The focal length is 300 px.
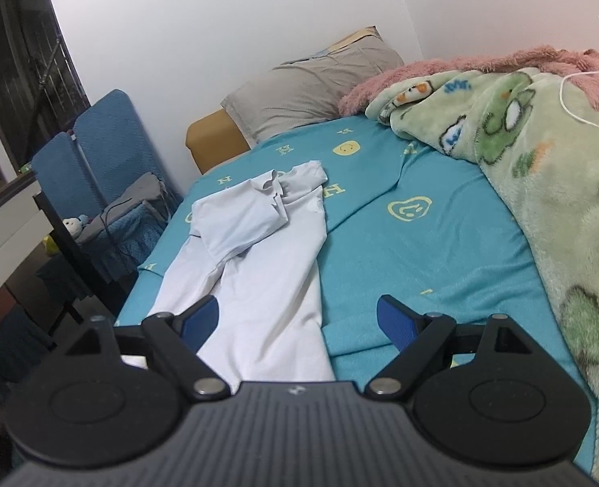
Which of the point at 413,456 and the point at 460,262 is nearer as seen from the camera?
the point at 413,456

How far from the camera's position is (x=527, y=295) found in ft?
0.773

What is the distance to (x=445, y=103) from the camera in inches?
20.31

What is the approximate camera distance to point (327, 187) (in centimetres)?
57.4

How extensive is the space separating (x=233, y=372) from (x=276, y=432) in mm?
229

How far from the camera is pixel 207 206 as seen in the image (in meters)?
0.564

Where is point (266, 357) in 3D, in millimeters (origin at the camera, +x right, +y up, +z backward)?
(-30, -103, -258)

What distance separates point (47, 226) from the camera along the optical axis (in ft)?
2.151

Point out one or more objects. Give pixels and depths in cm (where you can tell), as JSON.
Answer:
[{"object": "green cartoon blanket", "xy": [536, 172], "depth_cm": 23.6}, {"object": "dark desk", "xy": [31, 236]}, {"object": "pink blanket", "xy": [455, 64], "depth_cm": 58.7}, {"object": "teal bed sheet", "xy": [423, 261], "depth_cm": 34.8}, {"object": "grey pillow", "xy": [314, 87], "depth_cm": 95.8}, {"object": "white T-shirt", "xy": [269, 257], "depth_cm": 41.2}]

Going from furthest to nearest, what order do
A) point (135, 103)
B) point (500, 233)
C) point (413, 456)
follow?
1. point (135, 103)
2. point (500, 233)
3. point (413, 456)

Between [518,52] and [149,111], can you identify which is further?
[149,111]

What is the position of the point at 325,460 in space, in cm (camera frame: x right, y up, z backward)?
(0.4, -3.6, -4.0)

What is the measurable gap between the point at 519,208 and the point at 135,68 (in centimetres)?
146.5

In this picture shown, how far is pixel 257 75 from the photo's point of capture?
110.7 centimetres

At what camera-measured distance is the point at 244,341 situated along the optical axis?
0.934 feet

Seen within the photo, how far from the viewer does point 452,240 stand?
0.356 meters

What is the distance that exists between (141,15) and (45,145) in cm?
85.1

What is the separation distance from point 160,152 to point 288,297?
125.6 cm
